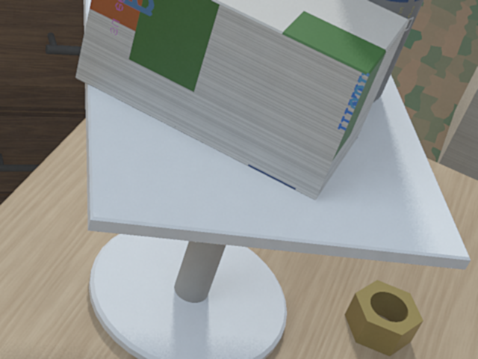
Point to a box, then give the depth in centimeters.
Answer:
(248, 74), 41.1 centimeters

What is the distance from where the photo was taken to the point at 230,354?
53.8 cm

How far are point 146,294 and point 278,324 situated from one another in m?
0.08

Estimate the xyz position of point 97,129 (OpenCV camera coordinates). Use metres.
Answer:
(-0.063, -0.022, 0.428)

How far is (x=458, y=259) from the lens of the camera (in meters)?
0.43

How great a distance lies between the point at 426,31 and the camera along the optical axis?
9.051ft

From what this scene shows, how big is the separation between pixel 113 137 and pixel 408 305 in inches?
9.81

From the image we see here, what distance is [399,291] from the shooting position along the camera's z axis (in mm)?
598

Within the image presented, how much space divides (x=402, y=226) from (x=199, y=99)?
0.354ft

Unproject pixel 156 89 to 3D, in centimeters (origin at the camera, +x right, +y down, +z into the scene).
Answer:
(-3.7, -4.1, 43.5)

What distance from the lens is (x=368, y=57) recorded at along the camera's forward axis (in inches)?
15.65

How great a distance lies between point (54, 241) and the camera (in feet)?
1.90

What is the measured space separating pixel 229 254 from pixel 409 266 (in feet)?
0.43

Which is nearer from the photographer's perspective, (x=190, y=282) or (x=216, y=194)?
(x=216, y=194)

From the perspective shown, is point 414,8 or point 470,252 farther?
point 470,252

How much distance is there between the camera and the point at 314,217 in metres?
0.42

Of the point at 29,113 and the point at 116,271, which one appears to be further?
the point at 29,113

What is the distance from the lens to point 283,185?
433 mm
